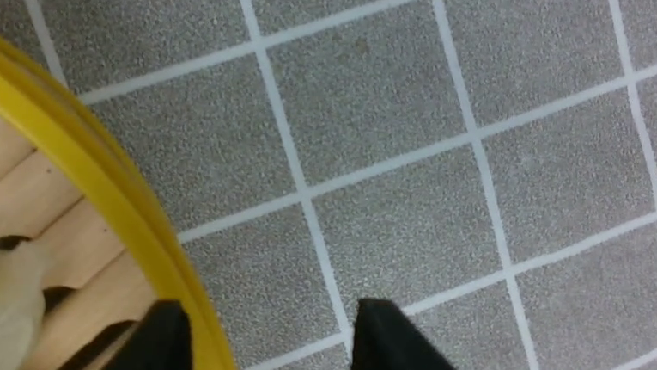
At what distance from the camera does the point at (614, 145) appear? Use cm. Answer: 20.9 cm.
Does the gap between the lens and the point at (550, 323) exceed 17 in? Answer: No.
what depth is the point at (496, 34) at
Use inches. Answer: 7.7 in.
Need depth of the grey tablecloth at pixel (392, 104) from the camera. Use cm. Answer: 19.0 cm.
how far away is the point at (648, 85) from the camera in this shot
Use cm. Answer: 21.0 cm.
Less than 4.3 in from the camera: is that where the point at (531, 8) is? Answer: No.
